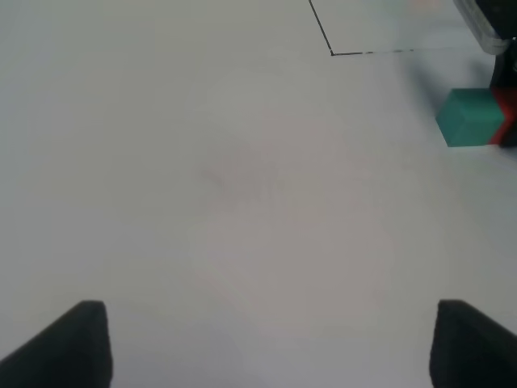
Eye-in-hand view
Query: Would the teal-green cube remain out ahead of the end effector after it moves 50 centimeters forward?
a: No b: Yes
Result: a
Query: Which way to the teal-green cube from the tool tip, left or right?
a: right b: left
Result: a
